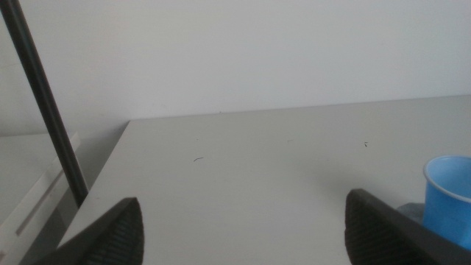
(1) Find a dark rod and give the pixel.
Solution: (44, 103)
